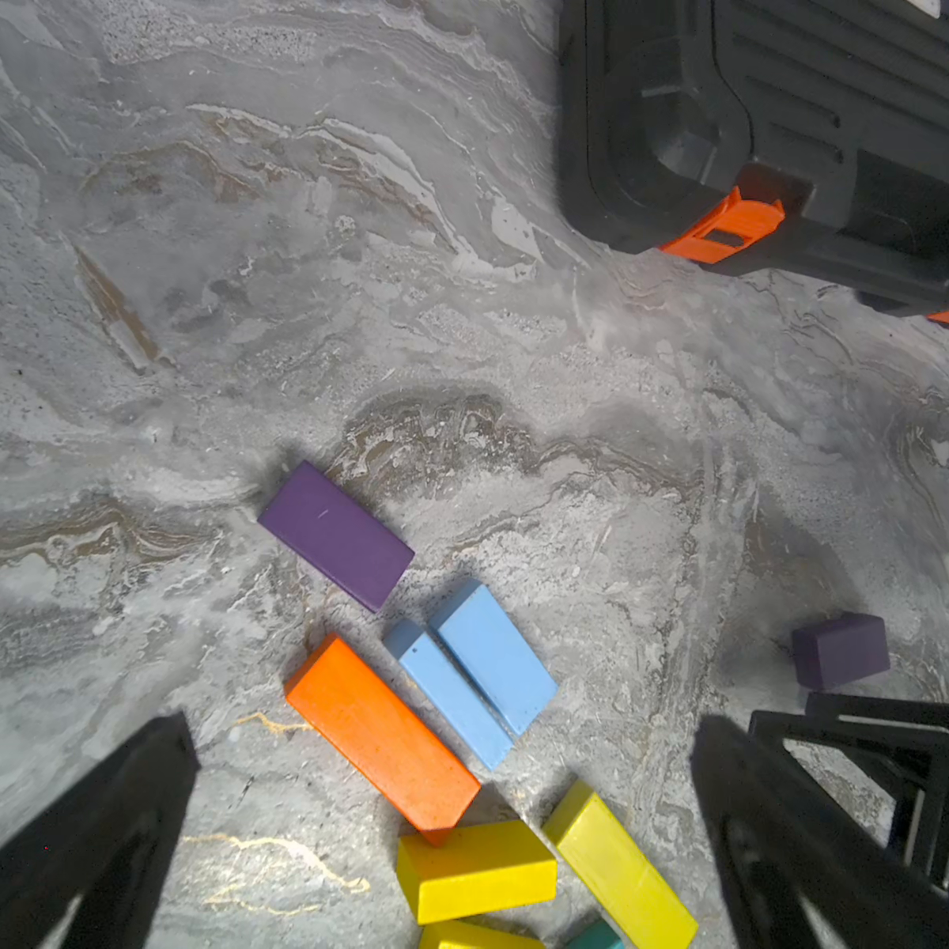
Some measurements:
fingertip distance (the purple block at (x=313, y=516)) - 0.130 meters.
the long yellow block at (x=592, y=841) side relative to gripper (left/right) - Right.
TCP to the long yellow block at (x=592, y=841) along tool axis - 0.078 meters.
the orange block at (x=345, y=700) from gripper fingertips - 0.127 meters.
